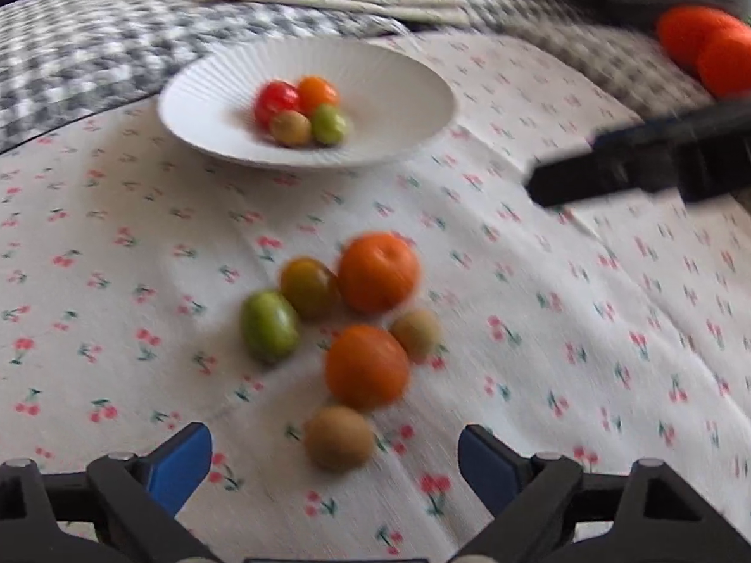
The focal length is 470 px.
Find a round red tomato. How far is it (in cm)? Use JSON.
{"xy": [279, 95], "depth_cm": 31.0}
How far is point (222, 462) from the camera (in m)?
0.189
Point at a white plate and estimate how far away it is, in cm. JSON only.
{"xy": [396, 104], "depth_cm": 33.7}
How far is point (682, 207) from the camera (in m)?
0.310
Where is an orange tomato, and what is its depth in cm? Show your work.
Pixel: (378, 270)
Opposite edges: (337, 273), (420, 273)
Size in pixels = 420 - 337 = 83 px
True size ~ 4.0 cm
Distance from the camera = focal length * true size / size in pixels = 470 * 4.0 / 83 = 22.7 cm
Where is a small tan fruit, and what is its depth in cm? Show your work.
Pixel: (416, 330)
Opposite edges: (405, 313), (433, 351)
Size in pixels = sqrt((433 - 405)**2 + (351 - 313)**2) = 47 px
True size ~ 2.1 cm
Distance from the camera = focal length * true size / size in pixels = 470 * 2.1 / 47 = 21.0 cm
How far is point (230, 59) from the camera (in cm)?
34.6
